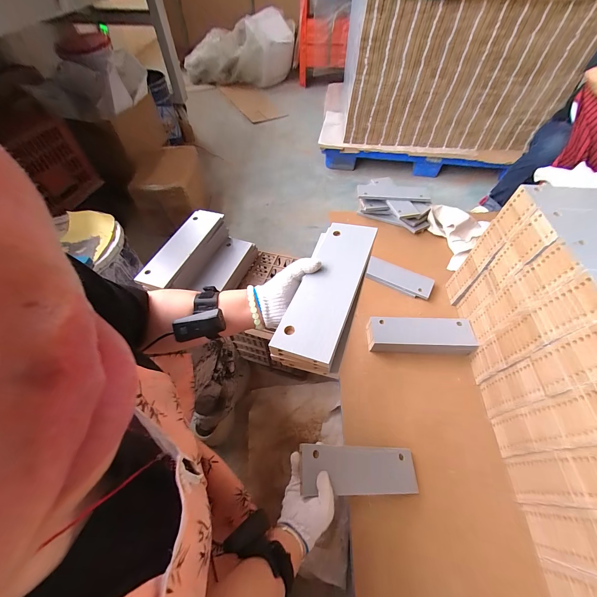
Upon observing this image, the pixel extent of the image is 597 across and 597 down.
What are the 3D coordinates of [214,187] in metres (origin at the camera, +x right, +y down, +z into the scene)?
(-0.468, -0.619, 1.523)

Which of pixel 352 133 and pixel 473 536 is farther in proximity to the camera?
pixel 352 133

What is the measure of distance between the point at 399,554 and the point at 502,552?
19.6 centimetres

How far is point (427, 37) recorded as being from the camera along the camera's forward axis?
119.1 centimetres

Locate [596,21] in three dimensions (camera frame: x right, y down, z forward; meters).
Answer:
(1.174, -1.093, 1.072)

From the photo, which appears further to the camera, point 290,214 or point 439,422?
point 290,214

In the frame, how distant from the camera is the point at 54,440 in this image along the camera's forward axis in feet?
0.156

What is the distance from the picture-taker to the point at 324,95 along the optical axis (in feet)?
6.800

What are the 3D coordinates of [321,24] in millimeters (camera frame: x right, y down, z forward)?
(156, -1867, 1854)

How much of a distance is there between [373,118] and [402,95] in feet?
0.547

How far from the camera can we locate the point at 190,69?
2.188 metres

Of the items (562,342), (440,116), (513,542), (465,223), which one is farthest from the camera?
(440,116)

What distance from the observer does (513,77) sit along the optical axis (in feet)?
4.065

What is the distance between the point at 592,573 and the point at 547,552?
0.086 meters

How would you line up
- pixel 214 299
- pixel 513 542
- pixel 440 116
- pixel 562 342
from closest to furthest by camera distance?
1. pixel 214 299
2. pixel 562 342
3. pixel 513 542
4. pixel 440 116

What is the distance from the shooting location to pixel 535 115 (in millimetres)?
1330

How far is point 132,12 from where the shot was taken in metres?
1.292

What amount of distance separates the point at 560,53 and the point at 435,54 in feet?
1.650

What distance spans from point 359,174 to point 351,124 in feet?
0.852

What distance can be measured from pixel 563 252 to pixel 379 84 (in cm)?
127.5

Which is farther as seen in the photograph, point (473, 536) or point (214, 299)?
point (473, 536)

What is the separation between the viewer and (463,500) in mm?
570

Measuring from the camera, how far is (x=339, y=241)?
18.71 inches
